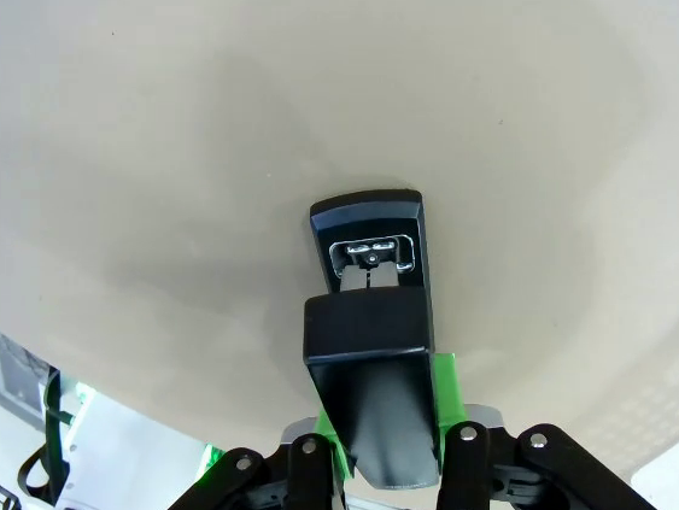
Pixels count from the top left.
- How far away from the viewer does the stapler seen at 373,328 sit?
a: 2 cm b: 10 cm c: 5 cm d: 1 cm
- b
- Compared with the point at 421,129, is the point at 448,310 closer to the camera?
a: No b: Yes
- a
- Camera-to-point at 524,112 range?
a: 19 cm b: 11 cm
- b
- From the camera, how far is the point at 95,160?
a: 22 cm b: 13 cm c: 38 cm
- b
- What is the distance between the camera and the point at 421,170?
a: 6 cm b: 3 cm c: 12 cm d: 26 cm
- c
- The point at 179,447 and the point at 101,19: which is further from the camera?
a: the point at 179,447 b: the point at 101,19
- a
